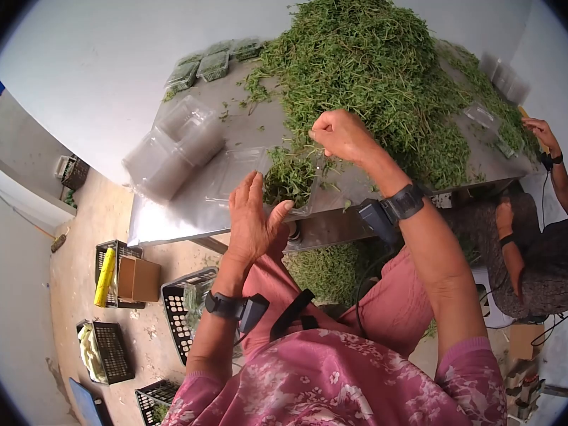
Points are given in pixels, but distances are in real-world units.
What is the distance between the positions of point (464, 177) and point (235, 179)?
0.539 metres

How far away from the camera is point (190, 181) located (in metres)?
0.488

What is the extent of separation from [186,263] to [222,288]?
3.622ft

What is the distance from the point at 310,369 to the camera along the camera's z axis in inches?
9.30

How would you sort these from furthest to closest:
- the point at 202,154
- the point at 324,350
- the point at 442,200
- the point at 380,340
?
1. the point at 442,200
2. the point at 202,154
3. the point at 380,340
4. the point at 324,350

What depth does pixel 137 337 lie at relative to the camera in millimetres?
1163

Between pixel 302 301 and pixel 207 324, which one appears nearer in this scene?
pixel 207 324

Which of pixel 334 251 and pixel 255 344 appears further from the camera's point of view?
pixel 334 251

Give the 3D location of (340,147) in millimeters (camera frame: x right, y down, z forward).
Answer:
(74, -88, 275)

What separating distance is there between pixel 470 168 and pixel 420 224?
1.108ft

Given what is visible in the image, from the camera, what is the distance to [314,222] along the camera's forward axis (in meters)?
1.029

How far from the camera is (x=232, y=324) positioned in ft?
1.041

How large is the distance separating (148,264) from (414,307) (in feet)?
4.637

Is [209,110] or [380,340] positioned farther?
[209,110]

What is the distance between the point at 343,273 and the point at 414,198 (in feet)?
2.873

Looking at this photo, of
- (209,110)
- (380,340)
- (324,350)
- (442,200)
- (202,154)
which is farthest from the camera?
(442,200)

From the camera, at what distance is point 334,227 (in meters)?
1.026

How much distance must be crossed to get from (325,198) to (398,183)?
175mm

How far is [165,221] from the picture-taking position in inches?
18.09

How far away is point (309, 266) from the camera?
1.129 m

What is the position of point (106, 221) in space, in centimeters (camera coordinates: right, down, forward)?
(-176.0, 6.3, 163.6)

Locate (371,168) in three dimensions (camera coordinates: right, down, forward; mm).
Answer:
(111, -57, 258)

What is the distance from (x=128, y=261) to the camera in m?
1.077
